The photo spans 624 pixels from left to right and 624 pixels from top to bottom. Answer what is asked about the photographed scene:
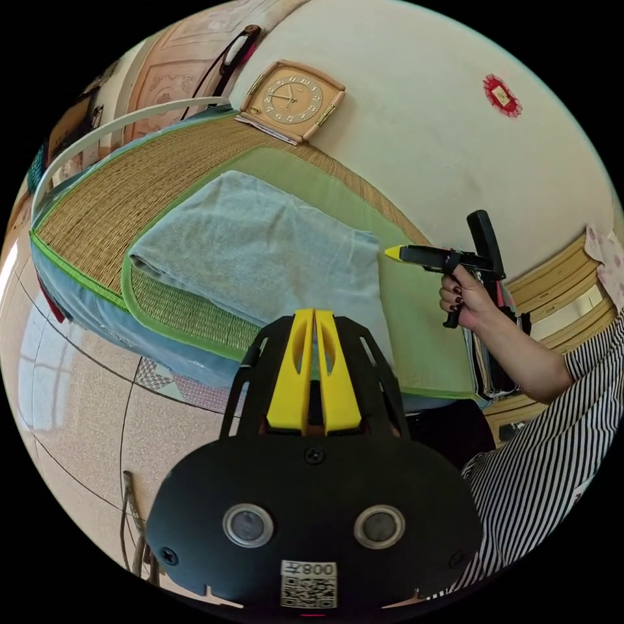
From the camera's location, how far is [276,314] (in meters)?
0.252

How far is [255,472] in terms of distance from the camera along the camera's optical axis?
0.136 feet

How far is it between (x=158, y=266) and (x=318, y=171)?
29.61 inches

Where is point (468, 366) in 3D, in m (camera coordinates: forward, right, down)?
(0.767, 0.837, 0.268)

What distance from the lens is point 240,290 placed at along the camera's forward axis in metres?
0.233

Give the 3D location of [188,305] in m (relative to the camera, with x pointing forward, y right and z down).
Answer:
(0.222, -0.183, -0.018)

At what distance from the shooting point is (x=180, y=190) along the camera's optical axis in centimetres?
27.2

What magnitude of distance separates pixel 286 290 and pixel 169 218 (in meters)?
0.212

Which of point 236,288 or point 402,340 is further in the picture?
point 402,340

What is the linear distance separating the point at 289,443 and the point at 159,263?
24.8 cm

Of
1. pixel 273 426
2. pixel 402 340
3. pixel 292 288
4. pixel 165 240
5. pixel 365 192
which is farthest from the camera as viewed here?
pixel 365 192

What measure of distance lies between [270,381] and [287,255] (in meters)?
0.264

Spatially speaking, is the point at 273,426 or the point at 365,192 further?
the point at 365,192

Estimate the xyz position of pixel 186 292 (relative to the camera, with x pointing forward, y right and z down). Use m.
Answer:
(0.226, -0.192, -0.037)

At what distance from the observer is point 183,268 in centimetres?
19.1

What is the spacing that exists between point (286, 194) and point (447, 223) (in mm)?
1168

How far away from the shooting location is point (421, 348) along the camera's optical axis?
55.0 cm

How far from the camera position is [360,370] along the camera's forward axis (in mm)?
81

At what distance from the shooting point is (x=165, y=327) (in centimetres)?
19.3

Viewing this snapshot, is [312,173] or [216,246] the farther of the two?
[312,173]

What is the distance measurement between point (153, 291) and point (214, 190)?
0.213 meters

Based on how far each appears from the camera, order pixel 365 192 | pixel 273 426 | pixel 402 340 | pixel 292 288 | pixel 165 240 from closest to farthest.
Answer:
1. pixel 273 426
2. pixel 165 240
3. pixel 292 288
4. pixel 402 340
5. pixel 365 192

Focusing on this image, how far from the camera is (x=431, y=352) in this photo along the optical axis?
0.577m
